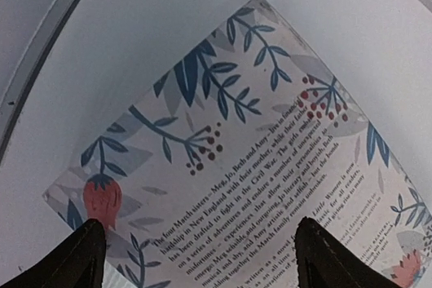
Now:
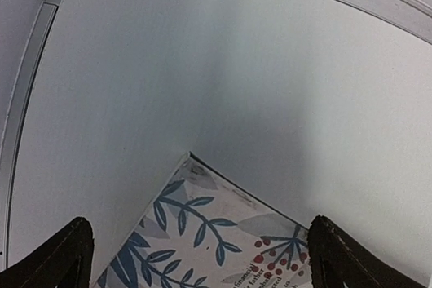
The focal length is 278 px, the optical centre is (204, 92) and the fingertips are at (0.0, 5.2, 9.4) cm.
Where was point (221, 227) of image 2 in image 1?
[278, 54]
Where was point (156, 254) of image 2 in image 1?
[219, 65]
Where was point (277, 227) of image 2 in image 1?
[320, 71]
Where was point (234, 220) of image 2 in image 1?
[288, 52]
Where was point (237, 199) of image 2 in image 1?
[292, 36]
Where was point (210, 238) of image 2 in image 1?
[268, 62]
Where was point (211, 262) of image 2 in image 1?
[266, 85]
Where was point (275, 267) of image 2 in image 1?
[317, 108]
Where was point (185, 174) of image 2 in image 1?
[256, 5]
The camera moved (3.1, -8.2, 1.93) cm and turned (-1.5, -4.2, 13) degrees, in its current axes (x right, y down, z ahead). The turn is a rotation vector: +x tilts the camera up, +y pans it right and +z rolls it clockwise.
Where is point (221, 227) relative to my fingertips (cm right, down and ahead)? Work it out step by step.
Same point in image 1: (278, 54)
Lens distortion: large, but it mostly cancels out here
With the camera's turn undone = (278, 54) rotated by (1.5, 4.2, -13) degrees = (289, 27)
Disparity in y = 27 − 227 = -200 px
Pixels from centre = 27 − 92 = -65 px
Depth = (focal length × move down − pixels from centre × move ahead) ÷ disparity = (278 × (-8.2) − (-65) × 1.93) ÷ (-200) = (-2279.6 − (-125.45)) ÷ (-200) = -2154.15 ÷ (-200) = 10.8 cm
Right of the camera ≈ 0.7 cm
Down from the camera ≈ 5.7 cm
From the fingertips = (right, down, depth) − fingertips = (0.7, 5.7, 10.8) − (0.0, 5.2, 9.4) = (0.7, 0.5, 1.4) cm
If I closed now, would that point be between the fingertips? maybe
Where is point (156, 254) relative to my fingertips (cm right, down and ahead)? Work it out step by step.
Same point in image 1: (219, 65)
Lens distortion: too large to triangulate
Estimated depth ≈ 9.8 cm
Right of the camera ≈ -1.9 cm
Down from the camera ≈ 6.5 cm
From the fingertips = (right, down, depth) − fingertips = (-1.9, 6.5, 9.8) − (0.0, 5.2, 9.4) = (-1.9, 1.3, 0.4) cm
If I closed now, would that point be between the fingertips? maybe
